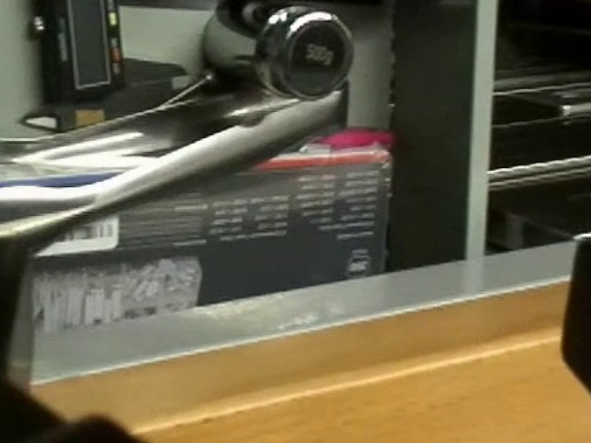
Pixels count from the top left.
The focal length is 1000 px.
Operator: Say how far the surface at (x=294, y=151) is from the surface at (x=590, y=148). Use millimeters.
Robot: approximately 245 mm
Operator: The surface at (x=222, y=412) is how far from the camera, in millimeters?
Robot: approximately 298 mm
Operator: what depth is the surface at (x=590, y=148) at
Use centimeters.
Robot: approximately 61.4 cm
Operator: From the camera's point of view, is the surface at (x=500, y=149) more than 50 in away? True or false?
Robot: false
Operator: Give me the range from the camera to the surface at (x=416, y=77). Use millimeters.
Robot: approximately 468 mm
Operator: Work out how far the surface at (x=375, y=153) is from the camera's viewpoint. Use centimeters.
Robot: approximately 45.4 cm
